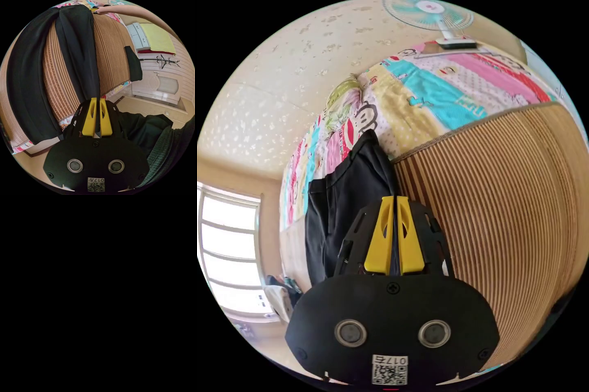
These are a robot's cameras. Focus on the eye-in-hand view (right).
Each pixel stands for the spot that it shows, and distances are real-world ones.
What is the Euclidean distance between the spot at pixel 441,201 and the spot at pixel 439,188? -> ~2 centimetres
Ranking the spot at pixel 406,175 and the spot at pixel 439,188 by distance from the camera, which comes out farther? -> the spot at pixel 406,175
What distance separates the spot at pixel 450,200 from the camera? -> ~13 centimetres
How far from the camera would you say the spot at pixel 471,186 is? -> ~12 centimetres
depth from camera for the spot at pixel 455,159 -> ~13 centimetres
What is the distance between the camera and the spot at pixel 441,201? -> ~14 centimetres
